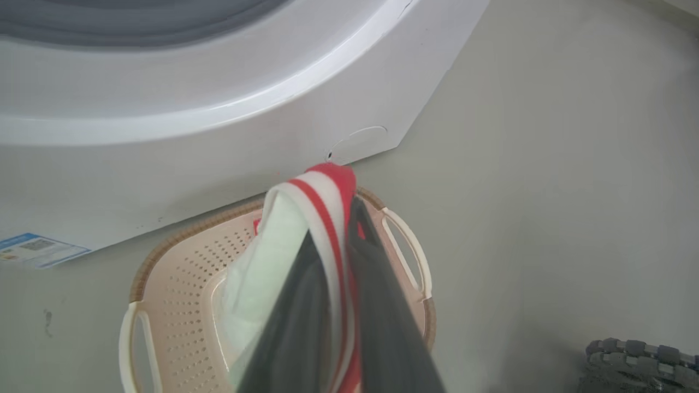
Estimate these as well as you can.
Input: Distance from camera: which is greater, the surface at [636, 143] or the surface at [514, 341]?
Output: The surface at [636, 143].
Input: Straight-line distance, the surface at [133, 324] to the surface at [106, 146]? (in inches)
Output: 6.6 inches.
Input: Find the distance between the surface at [83, 370] and the camera. (in inches)
Output: 13.7 inches.
Input: I want to know how far the surface at [133, 324] is from the camera. (in inches)
Output: 9.8 inches.
Input: Depth reading at the surface at [106, 146]? (in inches)
Output: 9.0 inches.
